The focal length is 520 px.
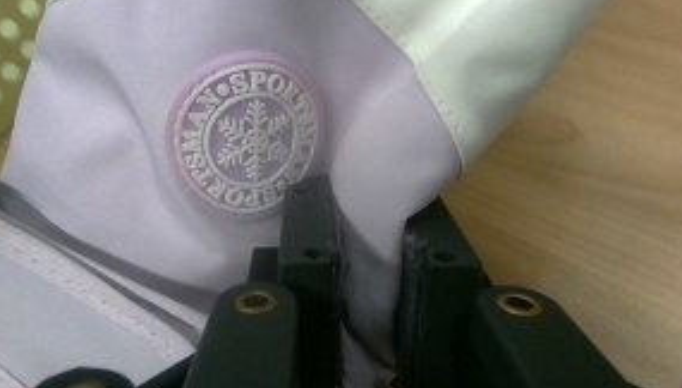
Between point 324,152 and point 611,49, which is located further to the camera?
point 611,49

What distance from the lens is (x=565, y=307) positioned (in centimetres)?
17.4

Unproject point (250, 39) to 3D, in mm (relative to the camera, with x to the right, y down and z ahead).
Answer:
(-15, -26, 86)

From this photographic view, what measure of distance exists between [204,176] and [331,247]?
29 mm

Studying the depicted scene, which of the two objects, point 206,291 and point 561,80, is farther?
point 561,80

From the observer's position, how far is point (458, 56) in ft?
0.29

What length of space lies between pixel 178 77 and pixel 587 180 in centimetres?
15.7

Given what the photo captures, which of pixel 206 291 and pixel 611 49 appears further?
pixel 611 49

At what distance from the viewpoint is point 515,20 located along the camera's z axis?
0.09 metres

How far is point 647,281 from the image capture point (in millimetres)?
173

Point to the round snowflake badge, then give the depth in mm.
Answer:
(247, 140), 92 mm

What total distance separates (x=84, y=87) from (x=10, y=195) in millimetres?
27

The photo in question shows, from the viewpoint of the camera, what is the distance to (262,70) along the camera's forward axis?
0.09 m

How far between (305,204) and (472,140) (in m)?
0.03

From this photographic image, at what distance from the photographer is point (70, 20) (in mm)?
84

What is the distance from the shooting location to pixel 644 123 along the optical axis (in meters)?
0.20

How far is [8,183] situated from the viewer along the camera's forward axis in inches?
3.80

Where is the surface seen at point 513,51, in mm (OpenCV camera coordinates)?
(29, -24, 91)
